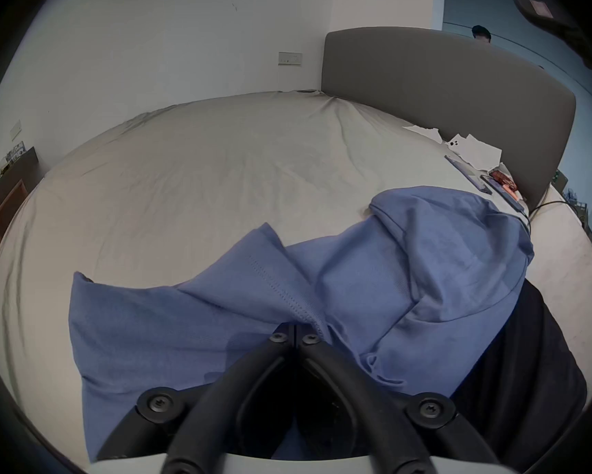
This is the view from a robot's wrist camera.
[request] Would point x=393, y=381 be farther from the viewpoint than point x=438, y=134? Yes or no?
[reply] No
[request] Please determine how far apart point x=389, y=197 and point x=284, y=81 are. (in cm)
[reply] 139 centimeters
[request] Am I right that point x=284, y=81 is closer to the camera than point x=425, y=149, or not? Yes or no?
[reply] No
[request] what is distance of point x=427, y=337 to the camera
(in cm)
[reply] 11 centimeters
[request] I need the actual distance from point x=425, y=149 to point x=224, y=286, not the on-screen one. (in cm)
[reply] 59 centimeters
